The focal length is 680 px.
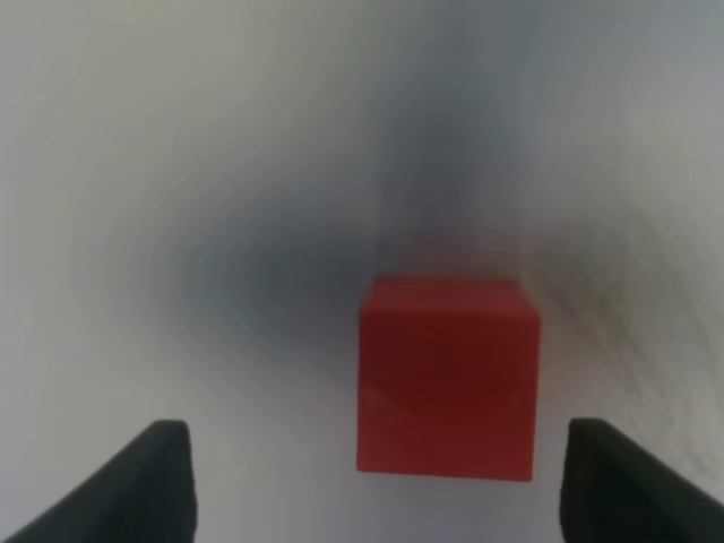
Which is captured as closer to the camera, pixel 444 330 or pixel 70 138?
pixel 444 330

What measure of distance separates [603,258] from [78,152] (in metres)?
0.152

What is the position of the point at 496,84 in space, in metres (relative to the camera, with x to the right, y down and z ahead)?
(0.034, -0.051, 0.185)

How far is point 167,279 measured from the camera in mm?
205

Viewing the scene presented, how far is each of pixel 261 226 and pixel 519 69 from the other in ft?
0.273

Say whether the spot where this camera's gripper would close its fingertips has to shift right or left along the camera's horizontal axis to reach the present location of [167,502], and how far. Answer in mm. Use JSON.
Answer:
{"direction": "left", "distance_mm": 34}

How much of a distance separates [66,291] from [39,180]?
0.034 metres

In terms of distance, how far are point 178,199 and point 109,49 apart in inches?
1.78

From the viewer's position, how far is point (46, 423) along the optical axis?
0.218 m

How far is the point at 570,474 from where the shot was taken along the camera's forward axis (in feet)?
0.395

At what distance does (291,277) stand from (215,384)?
1.62 inches

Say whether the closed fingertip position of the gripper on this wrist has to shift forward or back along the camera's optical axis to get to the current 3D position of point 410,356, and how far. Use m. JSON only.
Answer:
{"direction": "forward", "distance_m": 0.032}

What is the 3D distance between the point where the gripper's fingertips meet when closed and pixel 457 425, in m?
0.037

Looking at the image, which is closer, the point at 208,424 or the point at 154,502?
the point at 154,502

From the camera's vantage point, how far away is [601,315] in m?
0.193

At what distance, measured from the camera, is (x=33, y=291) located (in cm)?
21.0

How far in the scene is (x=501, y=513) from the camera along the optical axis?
208 mm

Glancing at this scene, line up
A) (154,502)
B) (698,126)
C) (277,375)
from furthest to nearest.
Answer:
1. (277,375)
2. (698,126)
3. (154,502)

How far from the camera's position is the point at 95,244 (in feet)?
0.672

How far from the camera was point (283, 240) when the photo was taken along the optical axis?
19.9 cm

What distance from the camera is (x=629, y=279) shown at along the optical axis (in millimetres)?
191

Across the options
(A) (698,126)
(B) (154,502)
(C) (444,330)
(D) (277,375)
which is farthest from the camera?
(D) (277,375)

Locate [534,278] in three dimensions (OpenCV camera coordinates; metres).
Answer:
(0.047, 0.001, 0.193)

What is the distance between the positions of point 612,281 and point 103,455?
16.3 centimetres

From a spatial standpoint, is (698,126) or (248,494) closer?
(698,126)

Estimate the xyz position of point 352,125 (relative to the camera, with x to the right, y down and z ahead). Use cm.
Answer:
(-0.4, -4.2, 19.1)

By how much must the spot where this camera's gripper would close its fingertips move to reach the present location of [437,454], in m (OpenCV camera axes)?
(0.012, 0.011, 0.034)
